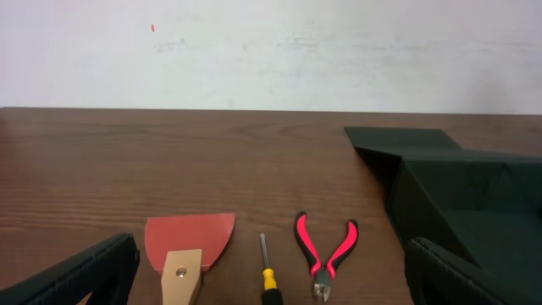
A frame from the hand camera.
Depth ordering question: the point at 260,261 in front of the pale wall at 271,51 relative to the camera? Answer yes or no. yes
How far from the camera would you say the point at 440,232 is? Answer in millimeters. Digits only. 250
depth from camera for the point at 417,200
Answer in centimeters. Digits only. 29.0
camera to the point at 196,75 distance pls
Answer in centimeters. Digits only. 62.4
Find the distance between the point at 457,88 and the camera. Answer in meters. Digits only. 0.641
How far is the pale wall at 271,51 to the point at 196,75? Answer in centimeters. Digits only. 17.7
